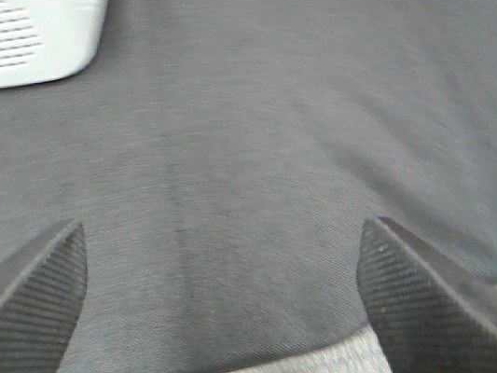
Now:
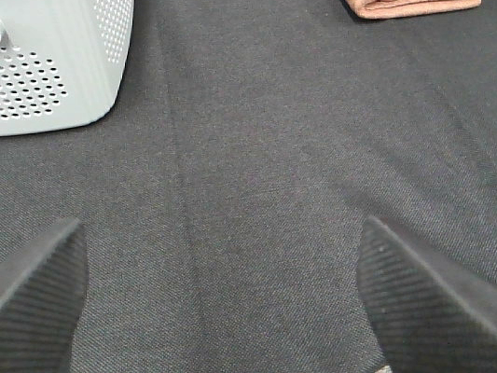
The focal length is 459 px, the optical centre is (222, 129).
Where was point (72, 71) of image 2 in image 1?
[46, 20]
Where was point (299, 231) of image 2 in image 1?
[287, 192]
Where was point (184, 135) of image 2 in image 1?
[167, 91]
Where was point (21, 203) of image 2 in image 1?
out of view
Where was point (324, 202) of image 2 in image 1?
[313, 162]
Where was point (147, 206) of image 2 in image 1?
[130, 166]
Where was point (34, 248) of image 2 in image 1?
on the gripper
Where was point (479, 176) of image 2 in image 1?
[471, 135]
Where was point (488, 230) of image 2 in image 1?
[477, 191]
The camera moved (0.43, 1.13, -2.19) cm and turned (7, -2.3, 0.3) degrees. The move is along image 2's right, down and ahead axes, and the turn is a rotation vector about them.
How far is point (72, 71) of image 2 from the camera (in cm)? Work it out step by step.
In image 1: (46, 20)
Lens distortion: small
Without the rotation = (46, 20) rotated by (-7, 2.3, -0.3) degrees = (70, 80)
Parallax in y = 80 - 71 = 9 px, too small to triangulate
Depth: about 41.4 cm
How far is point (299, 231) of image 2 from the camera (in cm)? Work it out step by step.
In image 1: (287, 192)
Lens distortion: small
Without the rotation = (287, 192) rotated by (-7, 2.3, -0.3) degrees = (308, 251)
Parallax in y = 251 - 231 = 20 px
Pixels from centre = 251 - 129 = 122 px
Depth = (focal length * move down - pixels from centre * move ahead) / parallax = (459 * 1.13 - 122 * (-2.19)) / 20 = (518.67 - (-267.18)) / 20 = 785.85 / 20 = 39.3 cm
